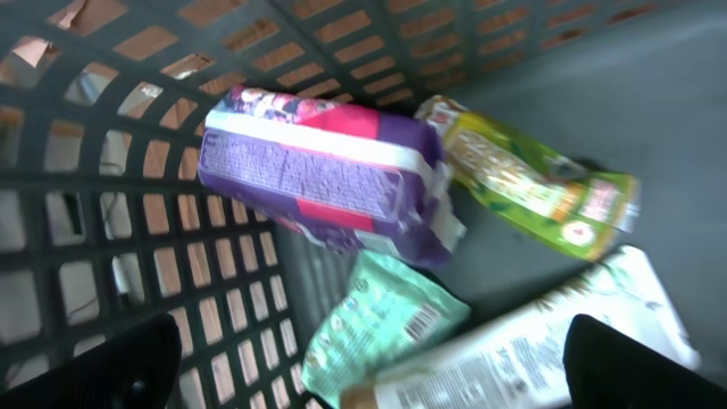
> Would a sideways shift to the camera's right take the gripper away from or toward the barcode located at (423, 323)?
toward
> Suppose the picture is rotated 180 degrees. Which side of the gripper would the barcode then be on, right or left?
left
